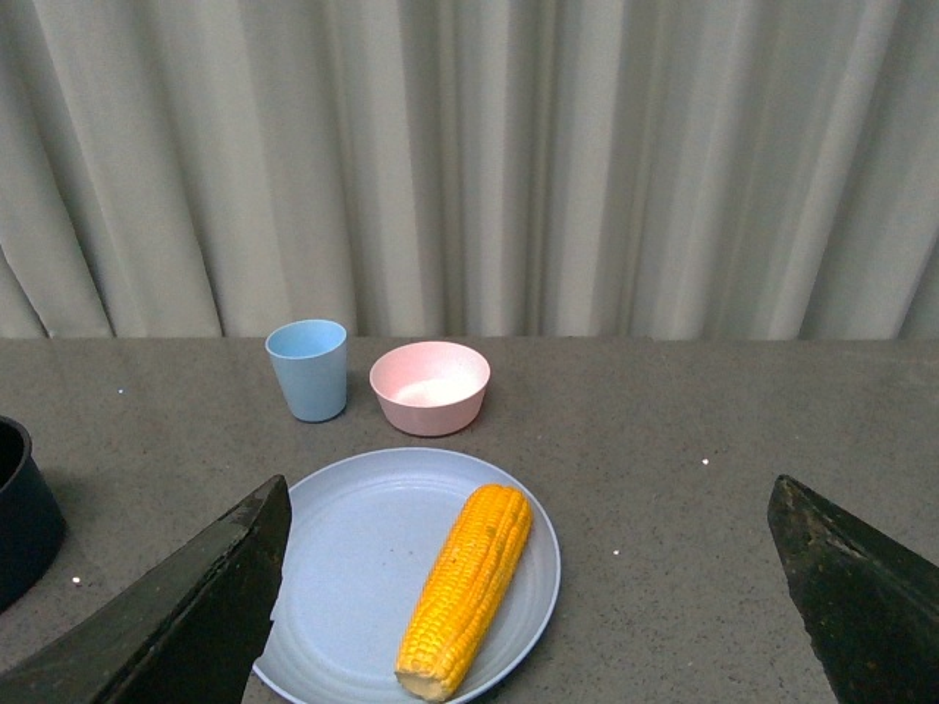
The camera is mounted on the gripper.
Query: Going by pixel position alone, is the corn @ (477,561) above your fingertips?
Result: No.
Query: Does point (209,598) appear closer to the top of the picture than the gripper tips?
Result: No.
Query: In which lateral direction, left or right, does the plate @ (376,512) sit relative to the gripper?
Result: Easy: left.
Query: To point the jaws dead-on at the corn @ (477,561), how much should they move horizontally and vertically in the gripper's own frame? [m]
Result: The sideways and vertical offset from the gripper's axis to the corn @ (477,561) is 0.004 m to the left and 0.228 m down.
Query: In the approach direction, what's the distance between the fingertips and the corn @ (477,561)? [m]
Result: I'd say 0.182 m.
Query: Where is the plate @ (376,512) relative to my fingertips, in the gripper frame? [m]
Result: Shift 0.084 m to the left, 0.271 m down and 0.267 m forward.
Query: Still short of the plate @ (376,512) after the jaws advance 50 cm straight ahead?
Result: no
